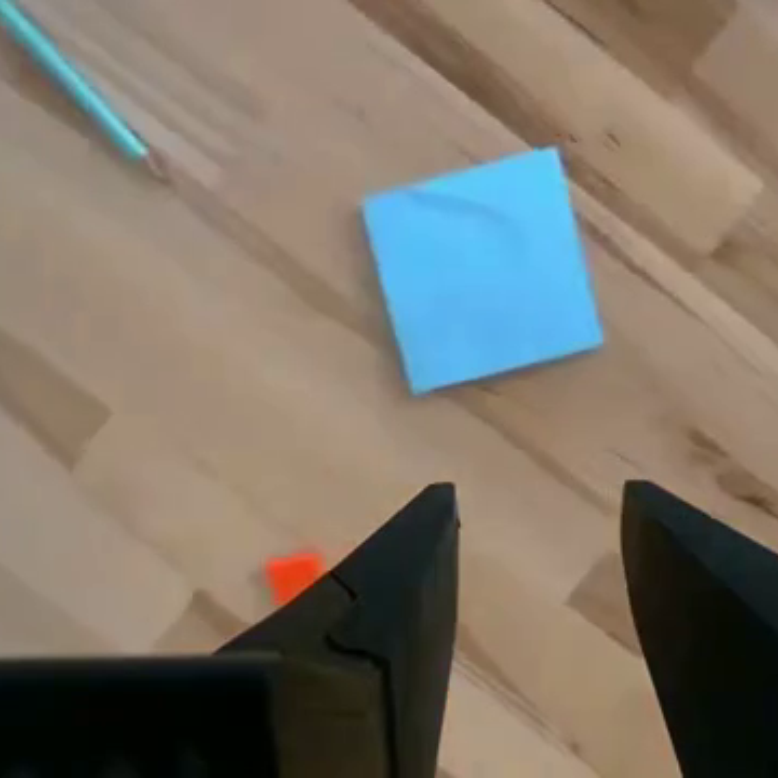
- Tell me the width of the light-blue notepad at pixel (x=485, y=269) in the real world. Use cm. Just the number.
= 7.8
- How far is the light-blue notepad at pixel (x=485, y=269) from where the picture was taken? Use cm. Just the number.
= 26.6
